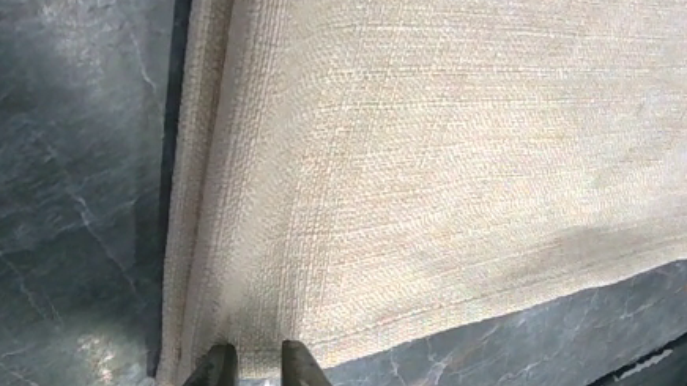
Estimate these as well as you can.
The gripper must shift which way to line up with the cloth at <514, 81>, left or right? right
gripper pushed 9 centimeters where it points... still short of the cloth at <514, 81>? no
